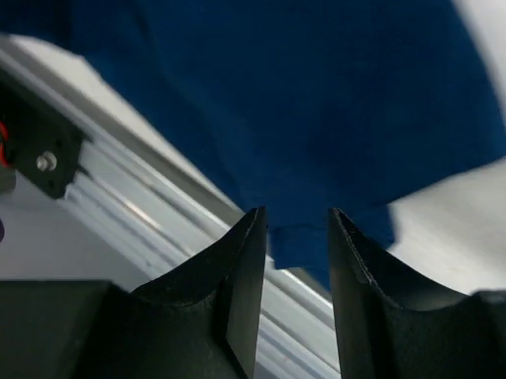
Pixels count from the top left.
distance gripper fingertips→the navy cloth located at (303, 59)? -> around 8.2 cm
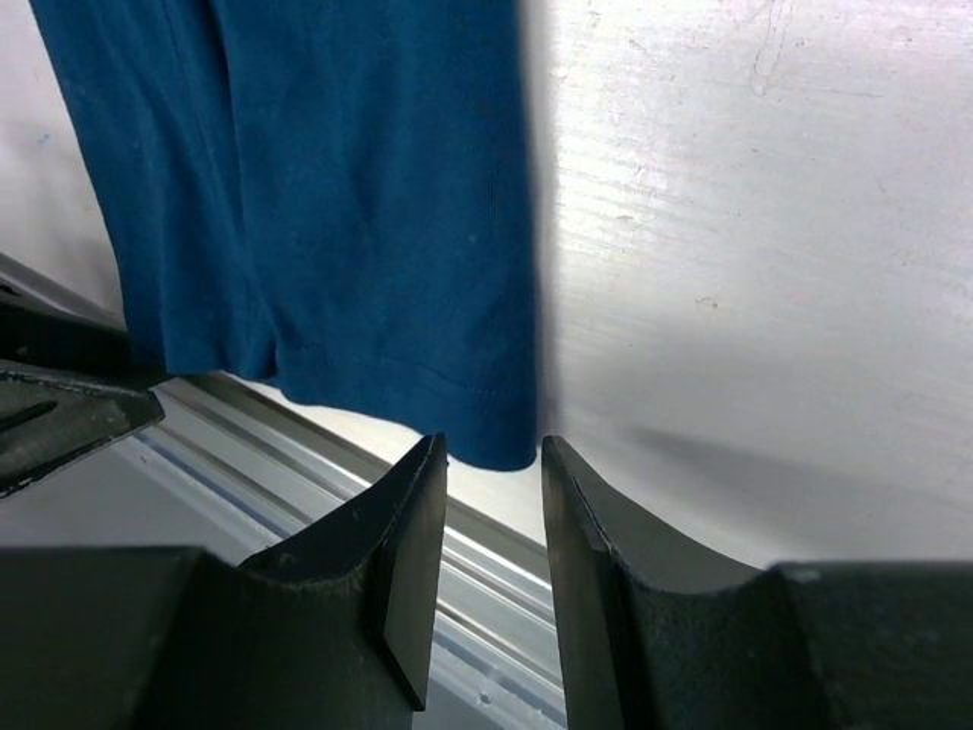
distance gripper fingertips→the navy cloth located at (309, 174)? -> around 10.0 cm
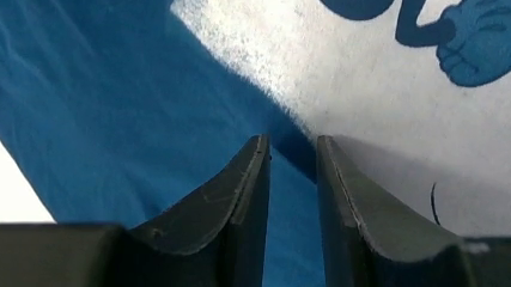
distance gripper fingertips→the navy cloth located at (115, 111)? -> around 10.6 cm
